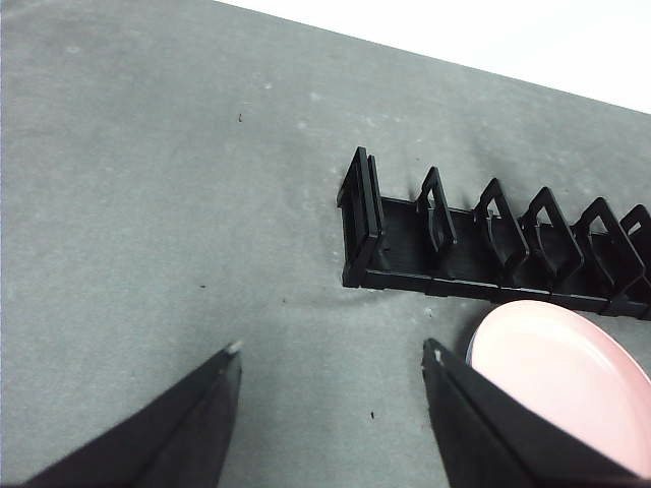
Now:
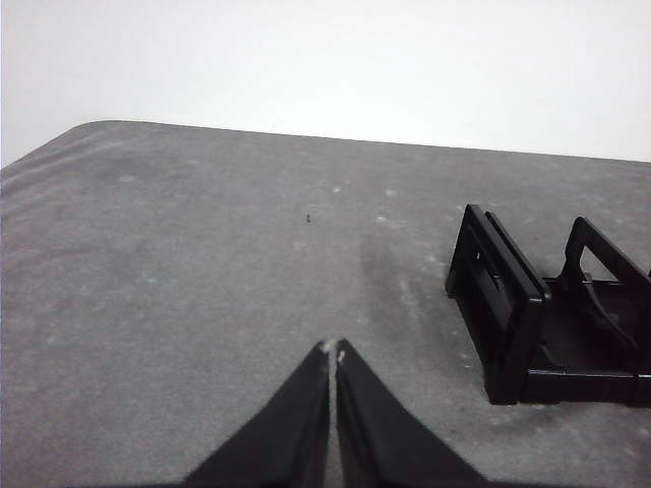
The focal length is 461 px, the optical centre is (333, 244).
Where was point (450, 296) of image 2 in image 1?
[338, 206]
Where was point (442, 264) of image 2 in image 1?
[340, 177]
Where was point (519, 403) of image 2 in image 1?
[360, 287]
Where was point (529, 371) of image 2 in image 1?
[367, 271]
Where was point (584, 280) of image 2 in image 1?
[429, 207]
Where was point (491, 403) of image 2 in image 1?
[343, 285]
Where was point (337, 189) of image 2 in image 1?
[269, 86]
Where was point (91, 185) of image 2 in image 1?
[39, 54]
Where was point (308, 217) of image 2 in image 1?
[240, 115]
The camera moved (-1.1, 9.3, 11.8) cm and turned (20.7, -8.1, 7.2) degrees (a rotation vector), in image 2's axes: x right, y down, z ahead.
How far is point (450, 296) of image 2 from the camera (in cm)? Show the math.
In image 1: (338, 206)
Lens distortion: small
Corrected for the turn = (338, 206) rotated by (-20.7, 8.1, -7.2) degrees = (412, 372)
Parallax in y = 372 - 296 = 76 px
Pixels from centre = 372 - 244 = 128 px
Depth = (focal length · move down - pixels from centre · move ahead) / parallax = (461 · 9.3 - 128 · 11.8) / 76 = (4287.3 - 1510.4) / 76 = 2776.9 / 76 = 36.5 cm
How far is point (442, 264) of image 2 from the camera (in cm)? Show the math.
In image 1: (340, 177)
Lens distortion: small
Corrected for the turn = (340, 177) rotated by (-20.7, 8.1, -7.2) degrees = (409, 341)
Parallax in y = 341 - 264 = 77 px
Pixels from centre = 341 - 244 = 97 px
Depth = (focal length · move down - pixels from centre · move ahead) / parallax = (461 · 9.3 - 97 · 11.8) / 77 = (4287.3 - 1144.6) / 77 = 3142.7 / 77 = 40.8 cm
